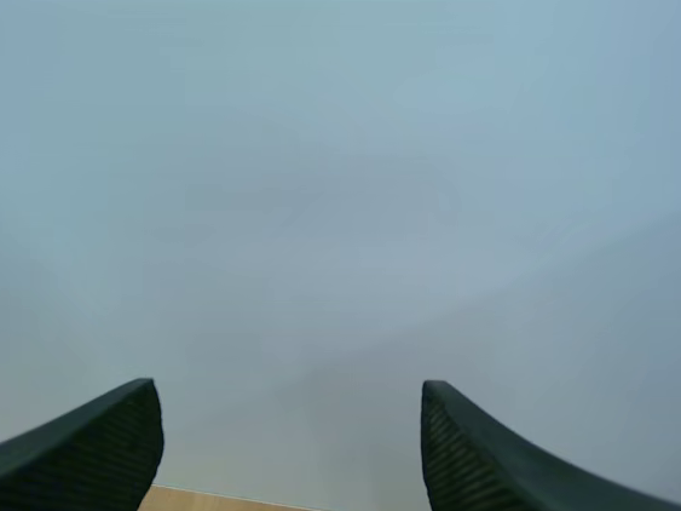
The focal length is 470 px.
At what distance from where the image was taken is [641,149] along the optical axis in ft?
0.727

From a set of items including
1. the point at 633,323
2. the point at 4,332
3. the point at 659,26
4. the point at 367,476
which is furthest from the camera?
the point at 367,476

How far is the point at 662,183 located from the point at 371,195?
0.145 meters

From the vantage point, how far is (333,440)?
43.8 cm

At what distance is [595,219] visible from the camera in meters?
0.248

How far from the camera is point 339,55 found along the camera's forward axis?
21.5 centimetres

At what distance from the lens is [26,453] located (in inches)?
2.89

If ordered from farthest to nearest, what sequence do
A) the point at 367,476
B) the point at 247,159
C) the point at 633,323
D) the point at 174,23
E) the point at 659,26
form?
the point at 367,476, the point at 633,323, the point at 247,159, the point at 174,23, the point at 659,26

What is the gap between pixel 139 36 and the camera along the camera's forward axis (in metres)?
0.223

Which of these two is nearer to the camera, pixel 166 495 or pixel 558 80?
pixel 558 80

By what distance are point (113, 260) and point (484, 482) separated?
0.309 meters

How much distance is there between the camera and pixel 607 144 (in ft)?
0.731

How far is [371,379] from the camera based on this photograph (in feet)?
1.201

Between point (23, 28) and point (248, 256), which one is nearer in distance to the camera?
point (23, 28)

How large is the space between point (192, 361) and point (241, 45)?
0.867ft

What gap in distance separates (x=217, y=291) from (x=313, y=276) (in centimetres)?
7.3

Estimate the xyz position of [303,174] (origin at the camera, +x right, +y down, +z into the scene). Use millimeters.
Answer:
(-20, -43, 257)

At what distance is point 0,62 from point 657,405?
462mm

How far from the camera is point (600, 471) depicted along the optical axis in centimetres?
40.0

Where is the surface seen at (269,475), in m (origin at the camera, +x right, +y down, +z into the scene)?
(-0.079, 0.242, 0.509)

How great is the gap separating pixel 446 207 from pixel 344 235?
2.43 inches

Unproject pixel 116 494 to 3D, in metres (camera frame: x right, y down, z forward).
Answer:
(-0.046, 0.049, 0.094)

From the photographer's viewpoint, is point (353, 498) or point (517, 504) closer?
point (517, 504)
